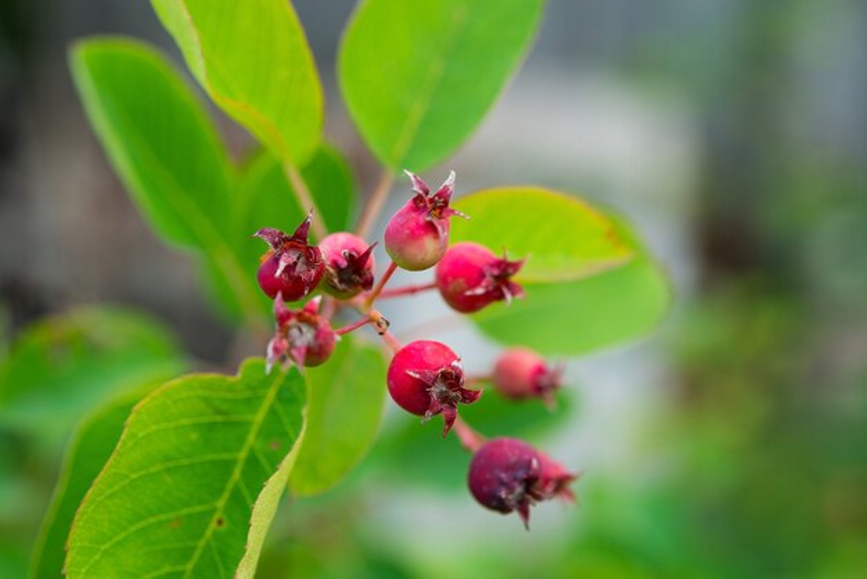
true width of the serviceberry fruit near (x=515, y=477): 0.8 centimeters
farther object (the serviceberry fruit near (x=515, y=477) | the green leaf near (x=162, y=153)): The green leaf
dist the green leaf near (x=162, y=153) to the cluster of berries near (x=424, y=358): 7.7 centimeters
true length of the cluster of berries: 4.2 centimeters
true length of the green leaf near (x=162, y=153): 4.6 centimeters
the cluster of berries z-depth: 15.6 centimeters
